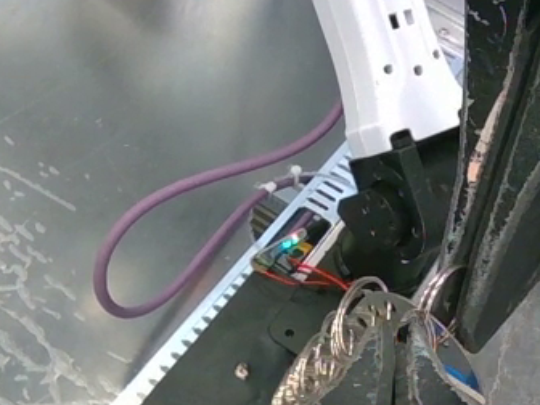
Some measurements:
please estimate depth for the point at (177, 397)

17.4 inches or so.

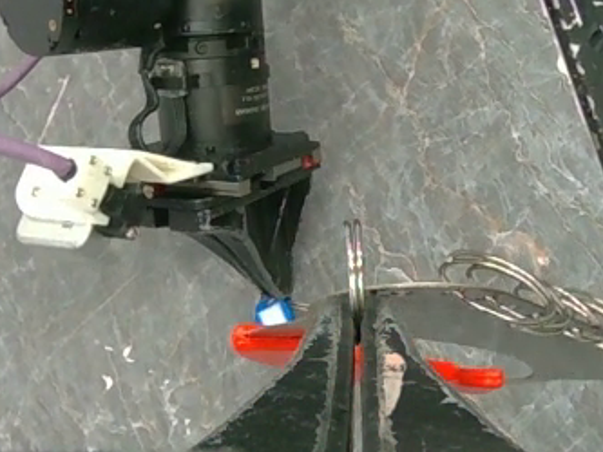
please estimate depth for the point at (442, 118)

17.7 inches or so.

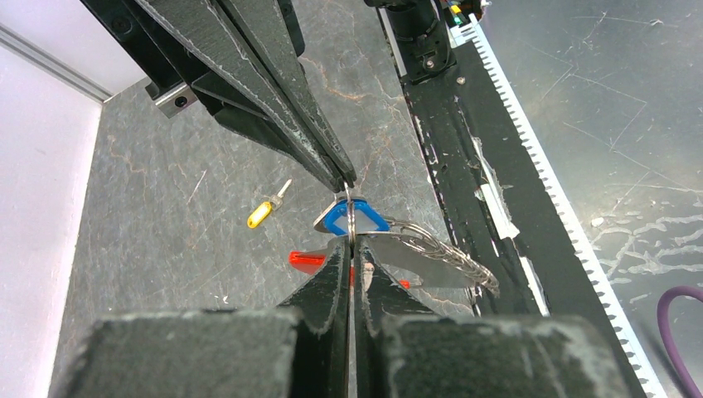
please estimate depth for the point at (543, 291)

14.2 inches or so.

